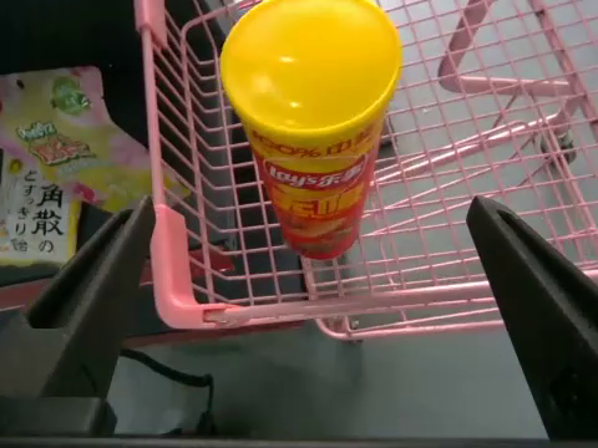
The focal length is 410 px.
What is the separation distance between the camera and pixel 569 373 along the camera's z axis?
81 mm

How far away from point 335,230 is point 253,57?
138 millimetres

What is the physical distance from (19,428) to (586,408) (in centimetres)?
9.3

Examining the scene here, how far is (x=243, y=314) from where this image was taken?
0.741 feet

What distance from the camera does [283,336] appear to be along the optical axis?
0.904 meters

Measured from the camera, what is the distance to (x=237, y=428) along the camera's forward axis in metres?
0.892

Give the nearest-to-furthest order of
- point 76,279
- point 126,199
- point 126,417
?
point 76,279 → point 126,199 → point 126,417

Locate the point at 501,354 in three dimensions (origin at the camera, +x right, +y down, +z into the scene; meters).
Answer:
(0.386, 0.249, 0.815)

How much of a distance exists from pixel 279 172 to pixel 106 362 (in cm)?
12.6

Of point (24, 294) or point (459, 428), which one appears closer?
point (24, 294)

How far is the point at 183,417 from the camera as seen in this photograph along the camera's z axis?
2.966 feet

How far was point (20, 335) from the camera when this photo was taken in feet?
0.240

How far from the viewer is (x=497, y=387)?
0.801m

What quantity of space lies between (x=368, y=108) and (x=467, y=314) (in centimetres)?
74.0

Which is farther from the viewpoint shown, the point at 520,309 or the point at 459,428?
the point at 459,428

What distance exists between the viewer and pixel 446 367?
826 mm

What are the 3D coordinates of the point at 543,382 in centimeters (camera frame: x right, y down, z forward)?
(5.1, 3.3, 9.0)
